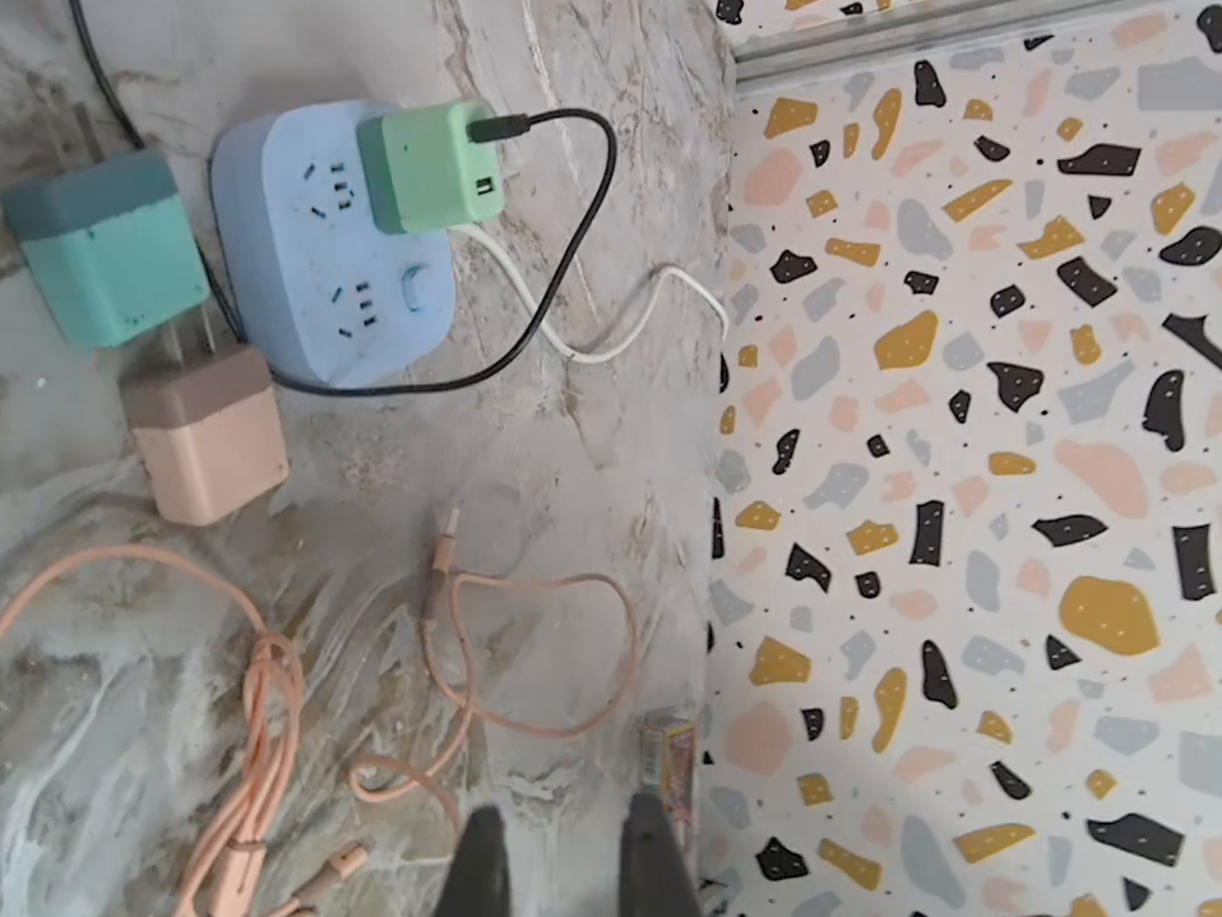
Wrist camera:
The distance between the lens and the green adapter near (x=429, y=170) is 30.9 centimetres.
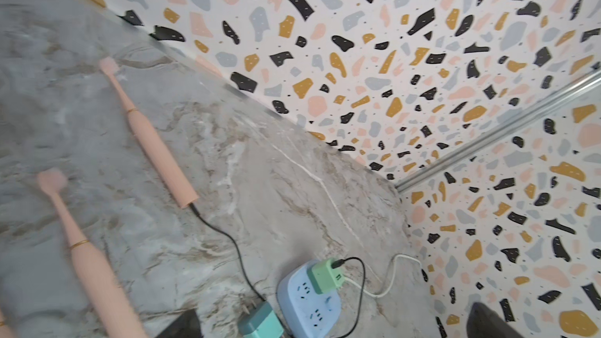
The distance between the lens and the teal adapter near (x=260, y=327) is 33.0 centimetres.
